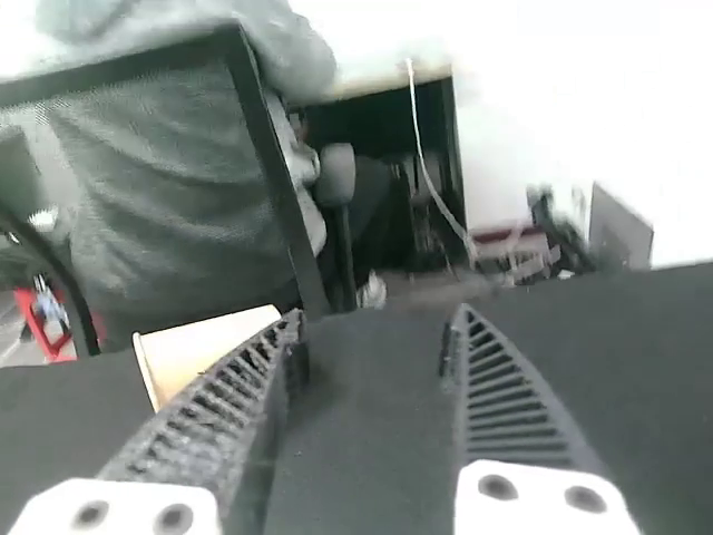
Does point (245, 59) sit beyond the 200 mm mark from the camera?

Yep

depth from camera for point (684, 371)
Use millimetres.

~273 mm

Between point (245, 59) and point (354, 332), what's the distance (millimetres)?

~376 mm

Tell me which of point (624, 451) and point (360, 145) is more distant from the lens.

Point (360, 145)

Please determine whether point (354, 332) is closer to the camera than point (566, 81).

Yep

I need to know: is point (422, 86) over 600 mm from the camera?

Yep

How far is point (422, 86) away from point (624, 451) (millimetres)?

~1208 mm

